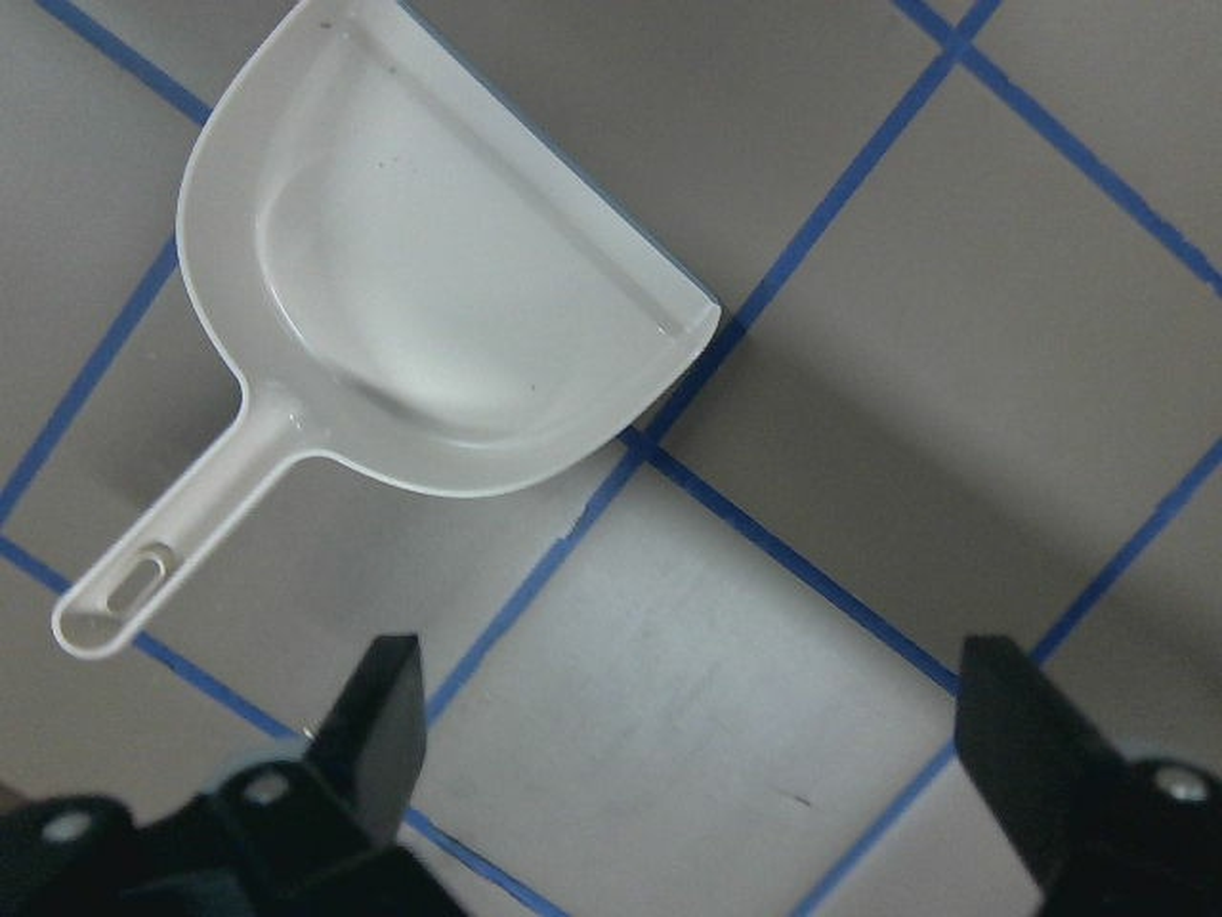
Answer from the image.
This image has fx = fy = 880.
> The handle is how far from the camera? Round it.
Approximately 0.44 meters
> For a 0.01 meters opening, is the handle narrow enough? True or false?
False
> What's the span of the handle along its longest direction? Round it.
Approximately 0.17 meters
